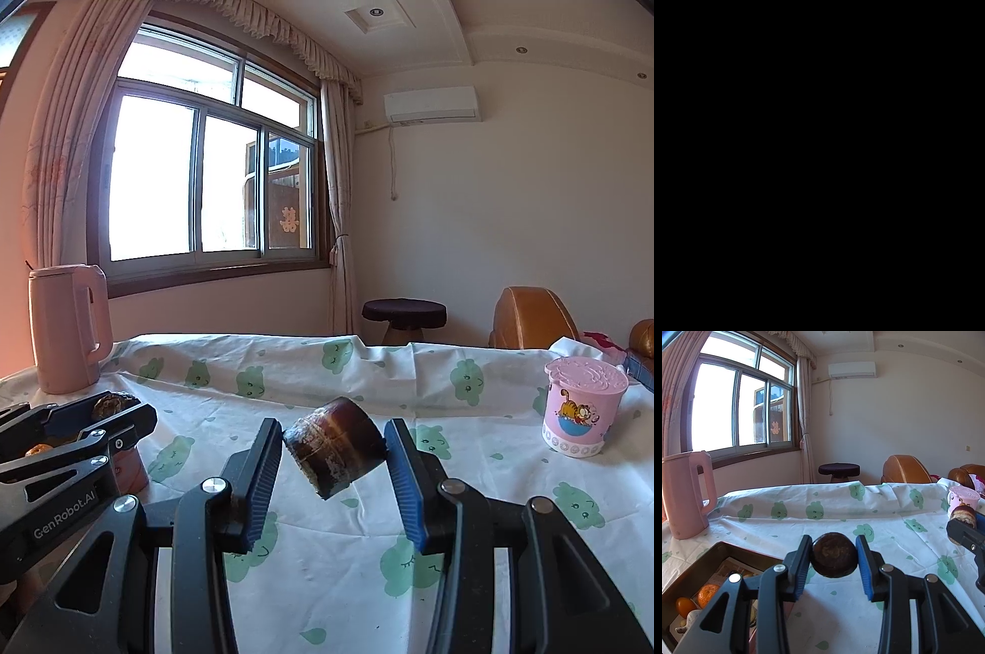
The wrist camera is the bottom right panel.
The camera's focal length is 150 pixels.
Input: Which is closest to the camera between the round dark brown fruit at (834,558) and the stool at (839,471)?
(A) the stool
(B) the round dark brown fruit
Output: (B) the round dark brown fruit
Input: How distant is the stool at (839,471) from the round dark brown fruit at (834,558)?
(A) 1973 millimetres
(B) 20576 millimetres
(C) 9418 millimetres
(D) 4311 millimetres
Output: (A) 1973 millimetres
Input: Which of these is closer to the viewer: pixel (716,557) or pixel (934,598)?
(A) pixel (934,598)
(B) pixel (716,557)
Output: (A) pixel (934,598)
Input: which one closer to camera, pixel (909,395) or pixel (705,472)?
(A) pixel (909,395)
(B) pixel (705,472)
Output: (B) pixel (705,472)
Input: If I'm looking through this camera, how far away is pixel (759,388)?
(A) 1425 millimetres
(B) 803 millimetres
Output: (A) 1425 millimetres
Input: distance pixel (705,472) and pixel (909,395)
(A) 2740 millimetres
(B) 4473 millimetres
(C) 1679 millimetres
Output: (A) 2740 millimetres
